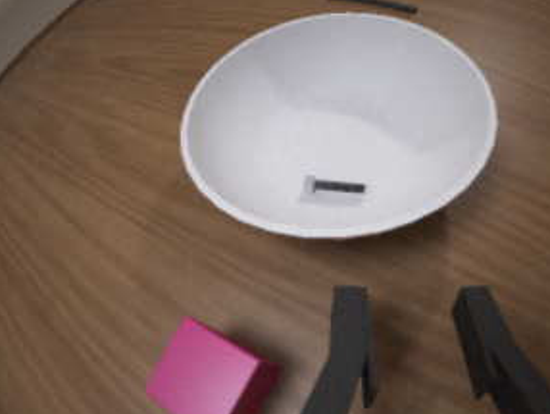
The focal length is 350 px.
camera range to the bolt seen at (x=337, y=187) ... 0.154 m
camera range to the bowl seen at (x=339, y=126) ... 0.179 m
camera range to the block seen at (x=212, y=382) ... 0.102 m
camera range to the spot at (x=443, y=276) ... 0.131 m
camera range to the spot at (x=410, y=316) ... 0.127 m
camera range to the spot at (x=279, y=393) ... 0.124 m
